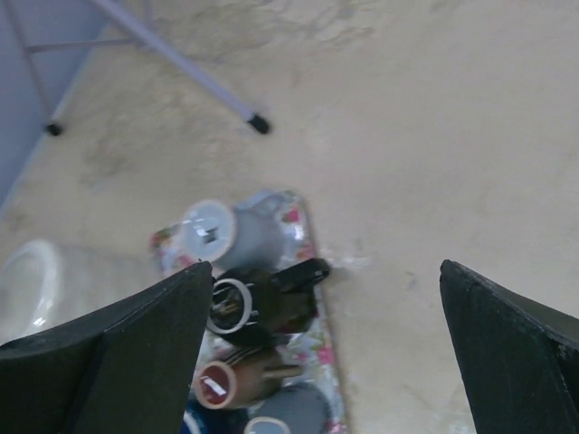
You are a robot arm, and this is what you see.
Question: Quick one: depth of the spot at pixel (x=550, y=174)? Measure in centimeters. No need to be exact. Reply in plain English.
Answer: Roughly 37 cm from the viewpoint.

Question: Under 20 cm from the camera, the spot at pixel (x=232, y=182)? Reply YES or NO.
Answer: NO

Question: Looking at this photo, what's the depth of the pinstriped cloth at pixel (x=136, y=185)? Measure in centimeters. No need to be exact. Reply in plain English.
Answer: I can't spot any pinstriped cloth.

